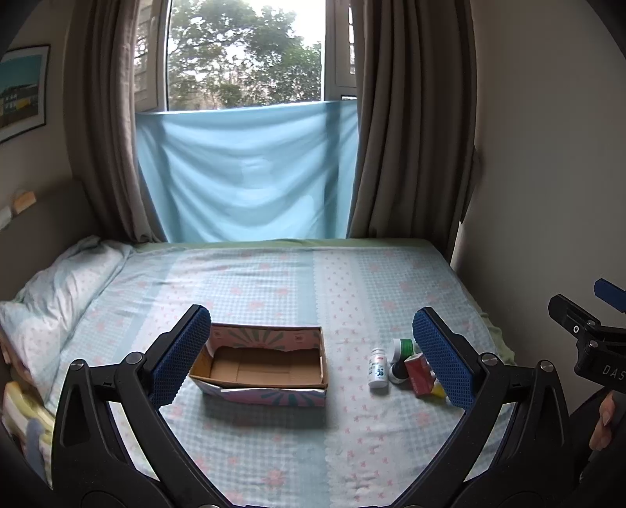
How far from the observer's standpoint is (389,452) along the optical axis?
0.246m

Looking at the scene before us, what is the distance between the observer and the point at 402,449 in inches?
9.72

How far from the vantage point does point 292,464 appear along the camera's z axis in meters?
0.238
